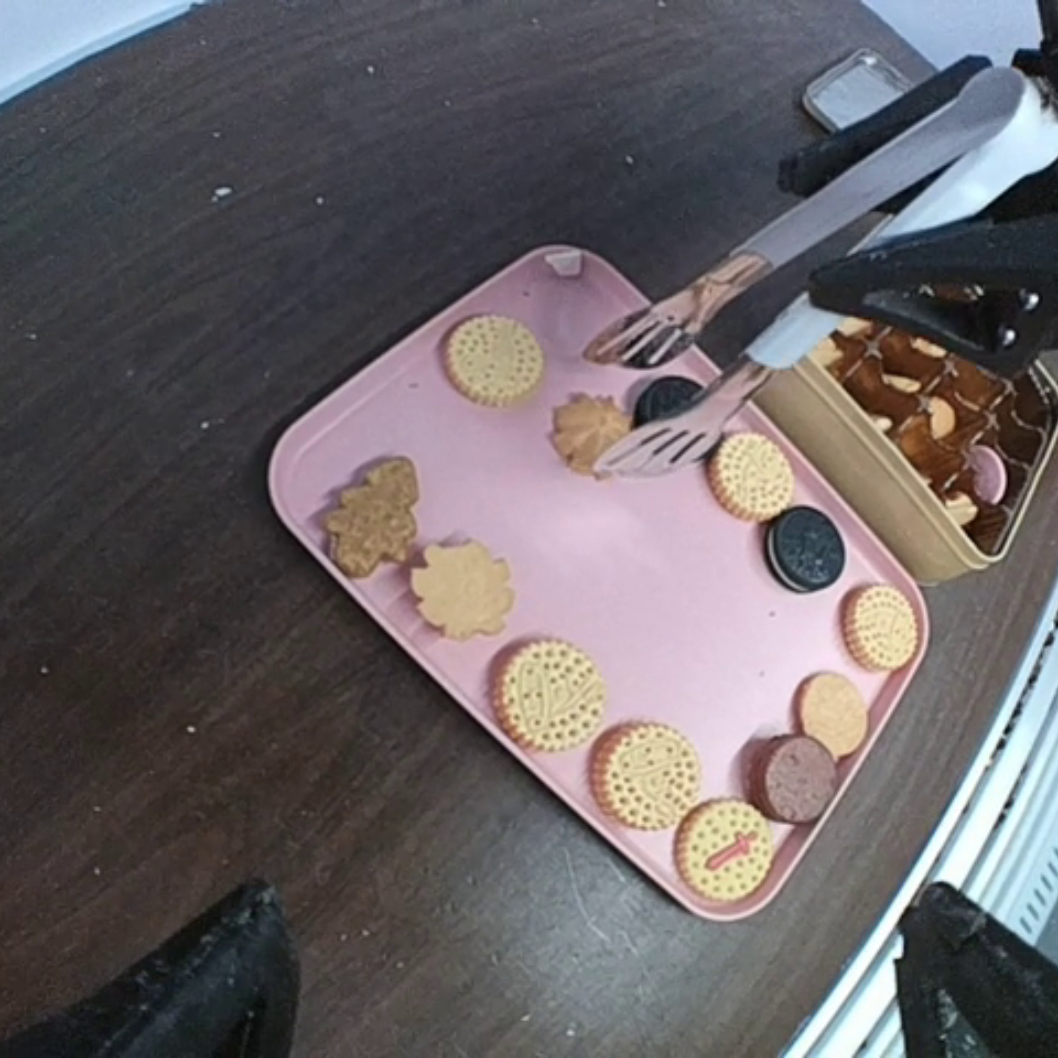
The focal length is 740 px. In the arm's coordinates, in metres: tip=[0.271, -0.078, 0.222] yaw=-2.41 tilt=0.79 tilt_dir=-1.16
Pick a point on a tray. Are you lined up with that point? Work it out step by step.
Tray: pixel (594, 574)
Going straight down, the gripper lands at: (439, 834)
Error right in the picture ≈ 0.067 m
Error up in the picture ≈ 0.119 m
Picture right, in the arm's axes = (cos(yaw), sin(yaw)) = (cos(-2.41), sin(-2.41)) = (-0.744, -0.668)
Picture up, in the arm's axes = (-sin(yaw), cos(yaw)) = (0.668, -0.744)
Move = error right × picture right + error up × picture up = 0.067 × (-0.744, -0.668) + 0.119 × (0.668, -0.744) = (0.030, -0.133) m
New position = tip + move = (0.271, -0.078) + (0.030, -0.133) = (0.301, -0.211) m
Distance to move = √(0.030² + (-0.133)²) = 0.136 m
Lined up (within 0.02 m)? 0.136 ≥ 0.02, so no
